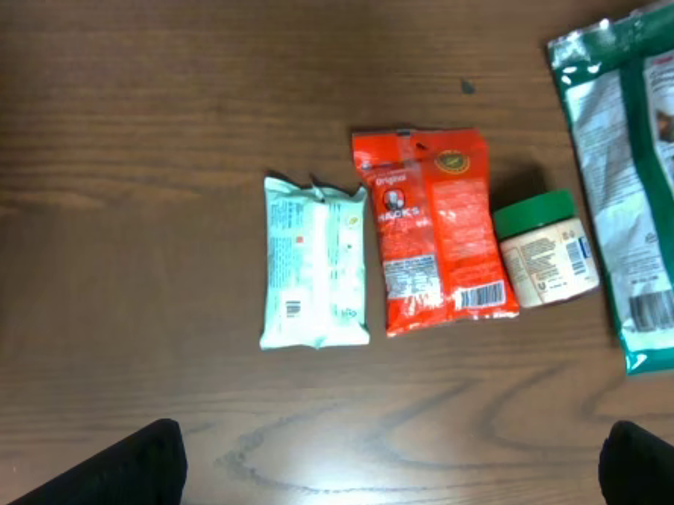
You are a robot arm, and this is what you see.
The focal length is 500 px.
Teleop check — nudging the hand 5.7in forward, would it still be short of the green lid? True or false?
True.
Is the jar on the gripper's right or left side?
Right.
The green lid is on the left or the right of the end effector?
Right.
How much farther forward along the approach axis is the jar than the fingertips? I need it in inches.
Around 10.8in.
